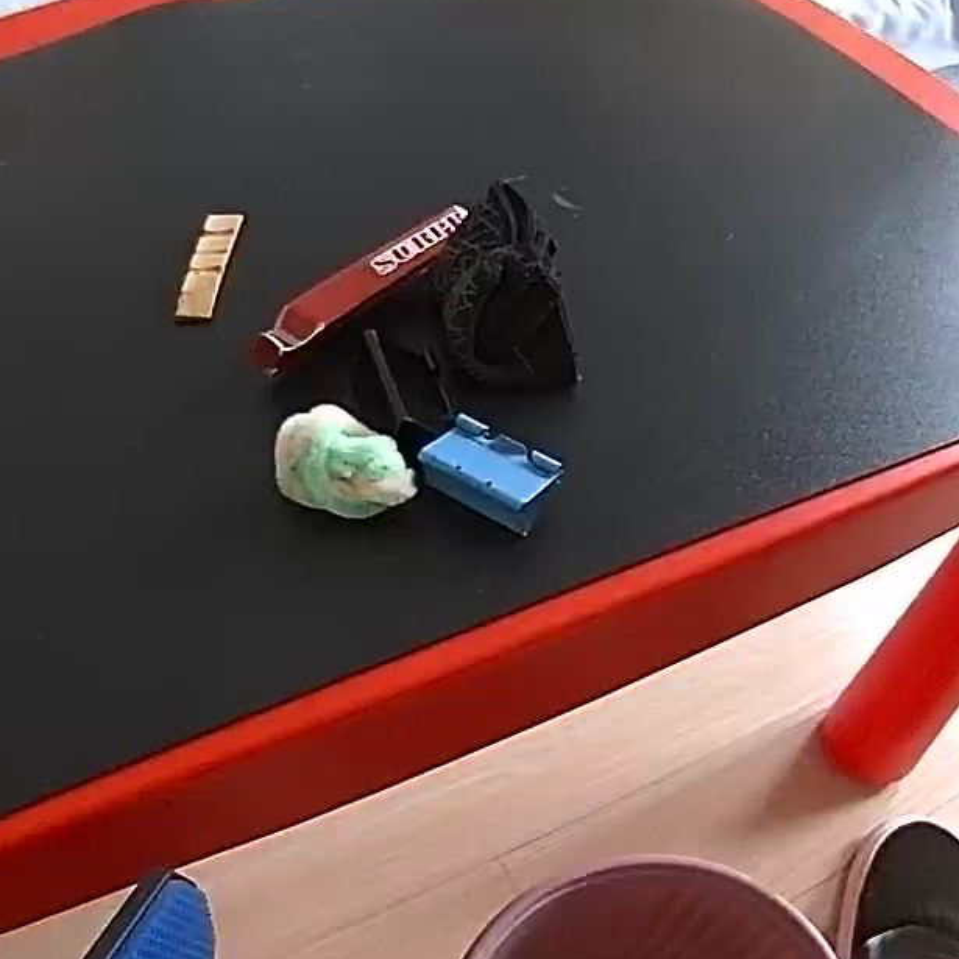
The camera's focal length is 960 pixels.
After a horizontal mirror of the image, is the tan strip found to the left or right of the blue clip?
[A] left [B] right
B
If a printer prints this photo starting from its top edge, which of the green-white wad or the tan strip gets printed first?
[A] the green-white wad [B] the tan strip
B
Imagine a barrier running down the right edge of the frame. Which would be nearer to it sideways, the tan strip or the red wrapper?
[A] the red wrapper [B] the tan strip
A
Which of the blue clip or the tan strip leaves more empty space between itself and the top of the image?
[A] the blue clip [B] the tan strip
A
